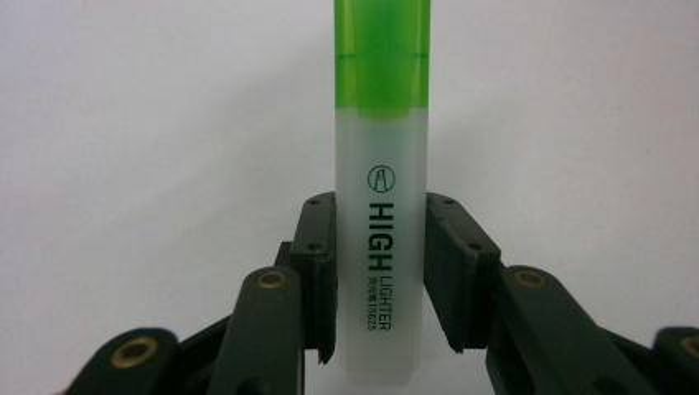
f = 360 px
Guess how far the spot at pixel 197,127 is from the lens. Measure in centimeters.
18.4 centimeters
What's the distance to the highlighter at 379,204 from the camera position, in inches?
3.5 inches
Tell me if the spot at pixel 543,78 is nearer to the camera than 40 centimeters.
yep
